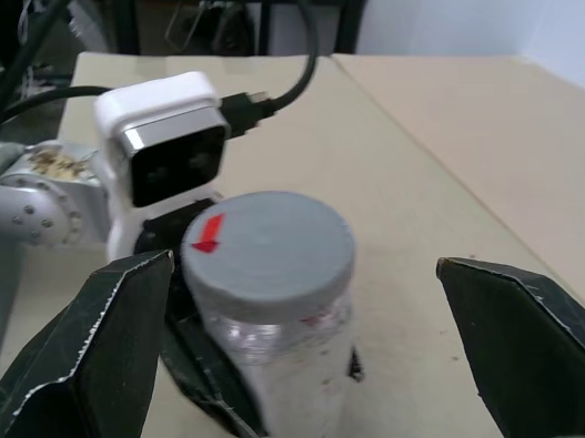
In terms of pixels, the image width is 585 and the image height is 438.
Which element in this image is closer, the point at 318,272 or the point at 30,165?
the point at 318,272

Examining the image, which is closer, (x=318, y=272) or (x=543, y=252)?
(x=318, y=272)

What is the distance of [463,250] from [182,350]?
0.296 meters

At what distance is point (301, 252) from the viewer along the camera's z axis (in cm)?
11.8

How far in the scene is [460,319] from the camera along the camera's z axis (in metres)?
0.097

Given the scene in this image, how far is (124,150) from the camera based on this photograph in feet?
0.489

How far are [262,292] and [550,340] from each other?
0.063 m

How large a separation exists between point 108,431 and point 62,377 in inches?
0.54

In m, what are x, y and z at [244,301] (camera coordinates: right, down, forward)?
(-0.012, 0.021, 0.109)

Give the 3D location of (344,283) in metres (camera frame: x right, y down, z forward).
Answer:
(0.014, 0.018, 0.120)

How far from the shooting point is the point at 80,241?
0.825 feet

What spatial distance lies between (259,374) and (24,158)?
0.206 m

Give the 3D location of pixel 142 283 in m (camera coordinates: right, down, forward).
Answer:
(-0.028, 0.012, 0.081)

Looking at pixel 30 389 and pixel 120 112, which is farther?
pixel 120 112

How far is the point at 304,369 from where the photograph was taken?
0.129 meters

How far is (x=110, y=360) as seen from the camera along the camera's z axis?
0.213 feet

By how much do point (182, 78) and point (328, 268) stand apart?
9.7 cm

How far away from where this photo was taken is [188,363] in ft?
0.429

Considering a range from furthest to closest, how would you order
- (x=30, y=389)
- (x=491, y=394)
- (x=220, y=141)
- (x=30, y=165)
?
(x=30, y=165) → (x=220, y=141) → (x=491, y=394) → (x=30, y=389)

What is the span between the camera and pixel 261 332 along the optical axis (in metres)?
0.117

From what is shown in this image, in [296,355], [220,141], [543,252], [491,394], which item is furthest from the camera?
[543,252]

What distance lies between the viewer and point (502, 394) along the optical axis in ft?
0.264

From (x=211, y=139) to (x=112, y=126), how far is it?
36 mm
